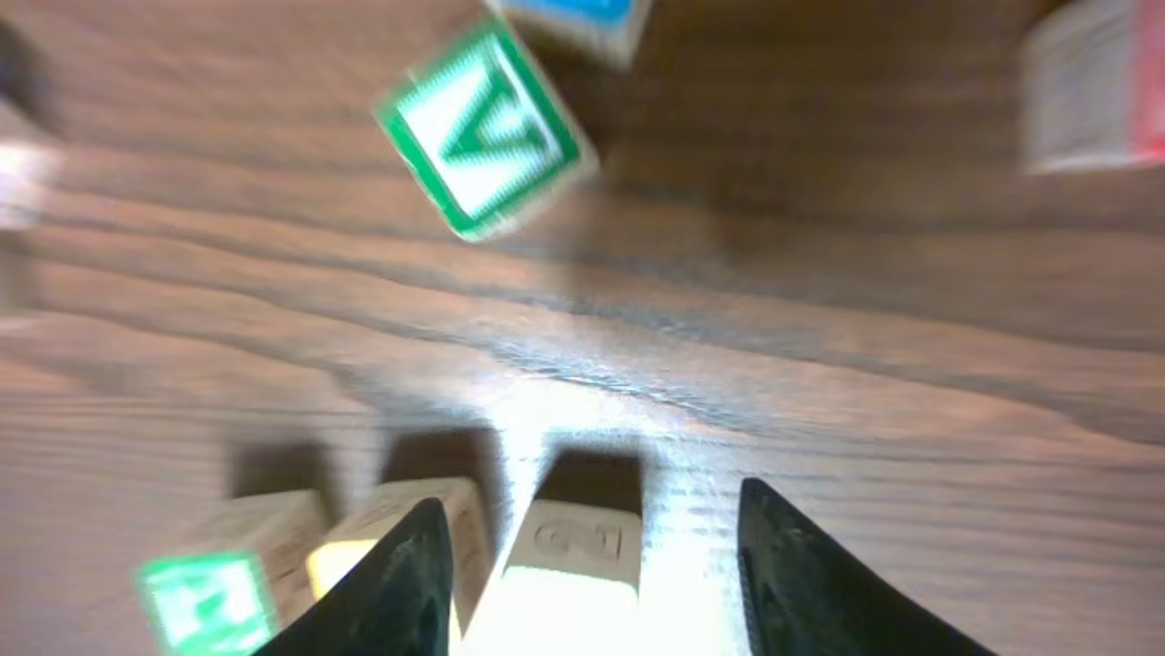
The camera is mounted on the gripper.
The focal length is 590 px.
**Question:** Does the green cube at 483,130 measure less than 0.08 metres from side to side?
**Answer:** Yes.

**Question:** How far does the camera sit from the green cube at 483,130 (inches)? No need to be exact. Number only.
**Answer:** 4

